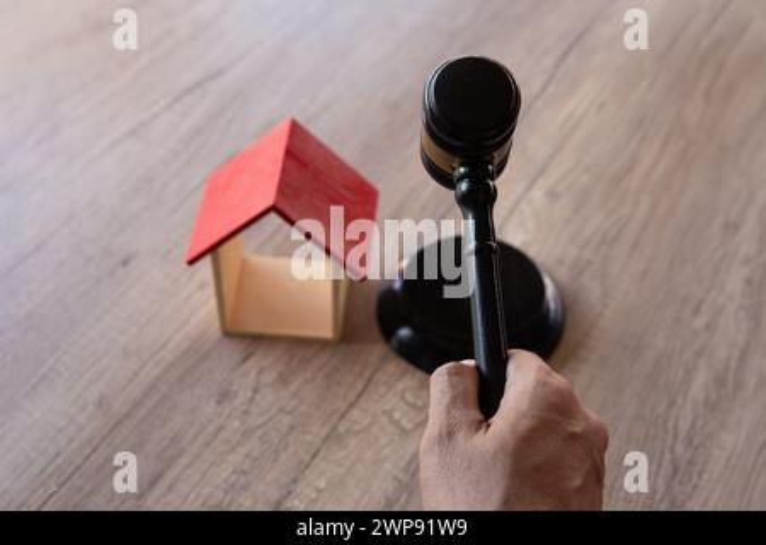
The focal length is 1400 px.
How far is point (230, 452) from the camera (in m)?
0.825
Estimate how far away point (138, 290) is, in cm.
89.3
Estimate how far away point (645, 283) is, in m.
0.909
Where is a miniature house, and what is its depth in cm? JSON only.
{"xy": [293, 200], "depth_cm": 79.2}
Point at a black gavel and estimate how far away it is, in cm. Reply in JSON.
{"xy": [472, 176], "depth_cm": 67.3}
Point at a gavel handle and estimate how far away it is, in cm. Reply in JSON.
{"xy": [484, 286], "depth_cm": 64.1}
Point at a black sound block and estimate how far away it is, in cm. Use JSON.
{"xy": [451, 317], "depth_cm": 86.5}
